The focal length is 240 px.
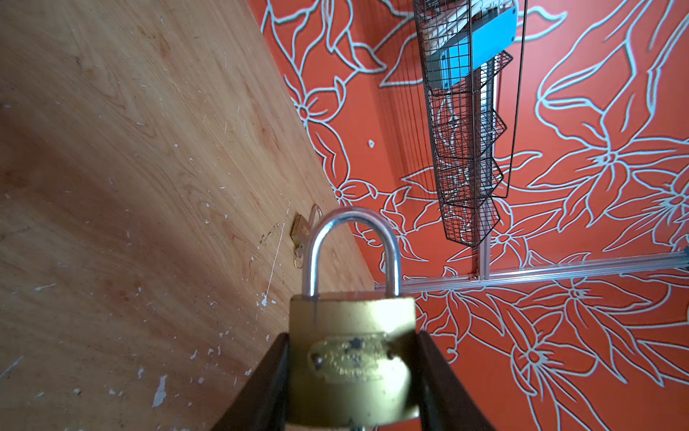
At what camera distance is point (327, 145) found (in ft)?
2.019

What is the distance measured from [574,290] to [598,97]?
1.898ft

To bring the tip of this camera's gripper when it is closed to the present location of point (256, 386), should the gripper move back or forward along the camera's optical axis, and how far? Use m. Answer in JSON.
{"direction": "back", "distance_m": 0.026}

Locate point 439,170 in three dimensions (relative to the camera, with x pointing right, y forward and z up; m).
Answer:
(0.221, 0.599, 0.085)

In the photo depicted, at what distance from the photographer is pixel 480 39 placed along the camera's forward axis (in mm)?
354

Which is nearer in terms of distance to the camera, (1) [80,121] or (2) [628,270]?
(1) [80,121]

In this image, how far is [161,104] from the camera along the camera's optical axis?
0.238 metres

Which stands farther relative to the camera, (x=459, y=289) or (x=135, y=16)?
(x=459, y=289)

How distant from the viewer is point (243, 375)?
10.82 inches

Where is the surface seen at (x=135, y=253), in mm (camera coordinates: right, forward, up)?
(-174, 196, -35)

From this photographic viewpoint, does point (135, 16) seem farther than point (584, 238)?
No

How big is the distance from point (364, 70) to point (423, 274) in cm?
70.0

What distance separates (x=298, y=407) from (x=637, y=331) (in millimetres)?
1011

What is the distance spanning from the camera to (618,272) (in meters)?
0.758

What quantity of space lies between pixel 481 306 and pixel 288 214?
2.466ft

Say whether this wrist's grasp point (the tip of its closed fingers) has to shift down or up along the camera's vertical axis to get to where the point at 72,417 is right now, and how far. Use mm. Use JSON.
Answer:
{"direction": "down", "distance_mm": 70}

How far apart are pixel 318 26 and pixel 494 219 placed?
632 millimetres

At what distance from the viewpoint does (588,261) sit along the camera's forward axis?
2.574 ft

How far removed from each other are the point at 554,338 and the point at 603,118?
1.865ft

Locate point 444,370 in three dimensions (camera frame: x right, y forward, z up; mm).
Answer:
(29, 74, -47)

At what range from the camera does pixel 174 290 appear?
8.64 inches

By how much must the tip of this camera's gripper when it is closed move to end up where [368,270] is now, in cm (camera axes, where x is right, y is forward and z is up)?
(6.8, 78.4, -16.3)

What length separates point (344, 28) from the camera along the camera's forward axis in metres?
0.459

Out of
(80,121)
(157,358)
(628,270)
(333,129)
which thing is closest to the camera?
(80,121)

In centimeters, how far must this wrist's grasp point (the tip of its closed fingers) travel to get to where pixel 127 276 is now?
19.6

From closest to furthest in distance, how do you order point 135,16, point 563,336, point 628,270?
point 135,16, point 563,336, point 628,270

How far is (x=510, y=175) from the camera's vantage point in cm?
55.8
